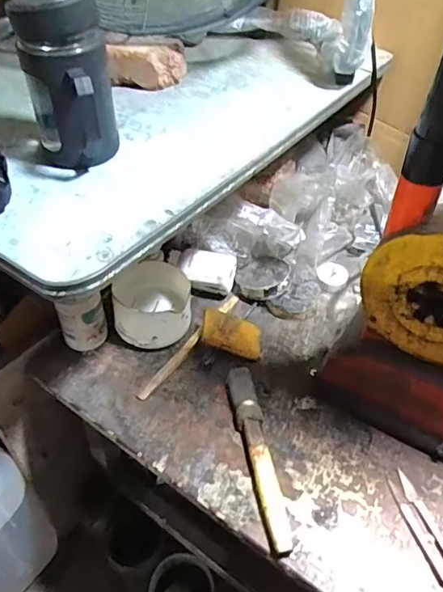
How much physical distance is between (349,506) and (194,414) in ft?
0.57

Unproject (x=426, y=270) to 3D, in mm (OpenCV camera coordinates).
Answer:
(166, -21, 397)

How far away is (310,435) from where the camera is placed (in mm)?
505

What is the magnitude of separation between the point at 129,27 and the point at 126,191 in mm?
277

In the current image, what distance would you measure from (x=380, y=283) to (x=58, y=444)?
1.500 feet

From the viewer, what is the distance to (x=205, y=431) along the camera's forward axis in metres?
0.50

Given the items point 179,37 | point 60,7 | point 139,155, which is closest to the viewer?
point 60,7

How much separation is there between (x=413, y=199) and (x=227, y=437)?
0.939 feet

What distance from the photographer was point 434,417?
46.8 centimetres

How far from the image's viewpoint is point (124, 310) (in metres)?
0.55

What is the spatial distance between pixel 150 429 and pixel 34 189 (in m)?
0.26

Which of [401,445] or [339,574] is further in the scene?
[401,445]

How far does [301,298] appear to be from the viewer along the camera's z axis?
0.62 meters

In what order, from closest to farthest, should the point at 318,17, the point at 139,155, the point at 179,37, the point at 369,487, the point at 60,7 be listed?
the point at 60,7 < the point at 369,487 < the point at 139,155 < the point at 179,37 < the point at 318,17

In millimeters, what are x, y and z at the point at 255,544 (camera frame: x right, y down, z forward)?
(29, 216, 431)

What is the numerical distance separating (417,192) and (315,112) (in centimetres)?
25.6

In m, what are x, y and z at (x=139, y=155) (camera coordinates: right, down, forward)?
(-0.086, -0.148, 0.521)

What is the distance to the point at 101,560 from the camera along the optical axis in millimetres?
732

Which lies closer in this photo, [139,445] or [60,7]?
[60,7]

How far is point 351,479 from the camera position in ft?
1.55

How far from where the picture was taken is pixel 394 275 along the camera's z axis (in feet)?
1.37

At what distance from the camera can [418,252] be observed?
391 millimetres

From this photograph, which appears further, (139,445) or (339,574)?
(139,445)
